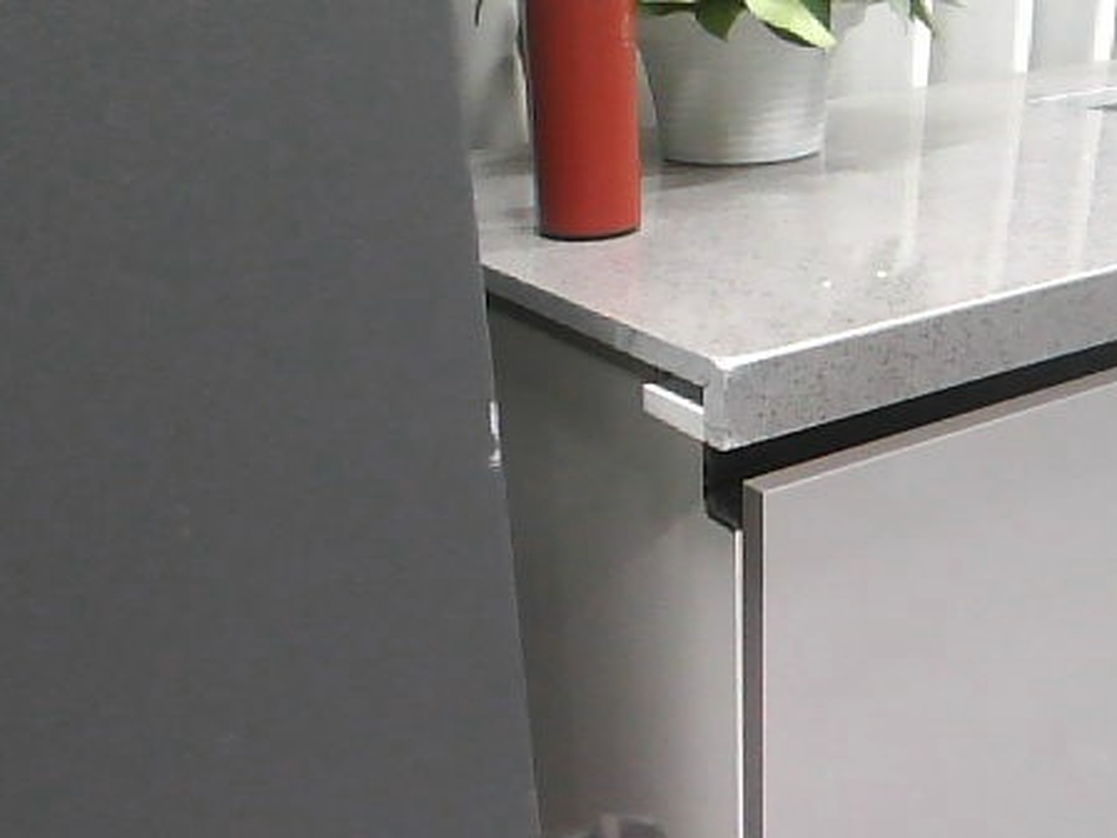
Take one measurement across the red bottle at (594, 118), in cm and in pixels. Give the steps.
Physical size ≈ 6.9 cm
Edge pixels: (532, 120), (636, 117)
Size in pixels = √((636 - 532)² + (120 - 117)²) = 104 px
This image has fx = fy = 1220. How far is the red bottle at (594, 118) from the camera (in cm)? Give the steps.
Distance = focal length · physical size / size in pixels = 1220 · 6.9 / 104 = 80.9 cm
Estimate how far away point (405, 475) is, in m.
0.432
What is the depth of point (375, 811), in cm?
46.2
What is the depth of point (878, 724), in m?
0.761
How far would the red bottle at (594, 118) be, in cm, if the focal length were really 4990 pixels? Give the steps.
Distance = focal length · physical size / size in pixels = 4990 · 6.9 / 104 = 331.1 cm
